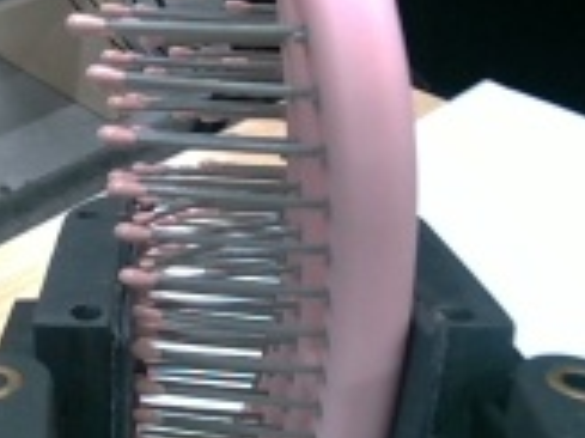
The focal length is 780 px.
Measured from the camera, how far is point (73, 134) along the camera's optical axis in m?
1.62

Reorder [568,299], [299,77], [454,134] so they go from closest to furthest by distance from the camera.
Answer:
[299,77] < [568,299] < [454,134]

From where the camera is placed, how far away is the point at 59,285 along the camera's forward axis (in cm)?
8.4

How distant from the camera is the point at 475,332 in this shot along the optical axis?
8.0cm

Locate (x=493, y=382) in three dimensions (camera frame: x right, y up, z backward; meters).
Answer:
(0.019, -0.016, -0.082)

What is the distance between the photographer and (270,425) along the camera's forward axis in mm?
90

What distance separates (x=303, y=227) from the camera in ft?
0.28

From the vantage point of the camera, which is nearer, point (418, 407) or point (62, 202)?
point (418, 407)

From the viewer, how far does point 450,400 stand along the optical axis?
0.269ft

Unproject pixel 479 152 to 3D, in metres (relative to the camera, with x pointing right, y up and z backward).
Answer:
(0.099, 0.037, -0.450)

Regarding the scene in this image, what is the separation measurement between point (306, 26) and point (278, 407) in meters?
0.04

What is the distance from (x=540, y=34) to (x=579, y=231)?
983 millimetres

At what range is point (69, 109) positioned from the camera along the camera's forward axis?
1710 mm

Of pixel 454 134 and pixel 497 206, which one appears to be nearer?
pixel 497 206

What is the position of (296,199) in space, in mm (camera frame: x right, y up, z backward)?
(0, 2, -84)

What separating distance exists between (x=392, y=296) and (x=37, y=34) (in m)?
1.78

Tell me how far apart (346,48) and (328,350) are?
1.20 inches

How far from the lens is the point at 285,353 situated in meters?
0.09

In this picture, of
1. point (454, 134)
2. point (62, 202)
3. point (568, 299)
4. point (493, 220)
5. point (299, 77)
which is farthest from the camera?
point (62, 202)

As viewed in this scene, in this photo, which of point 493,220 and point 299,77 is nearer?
point 299,77

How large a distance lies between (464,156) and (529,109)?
0.07 metres

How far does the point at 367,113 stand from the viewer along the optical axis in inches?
3.00

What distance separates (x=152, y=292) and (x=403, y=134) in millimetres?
35
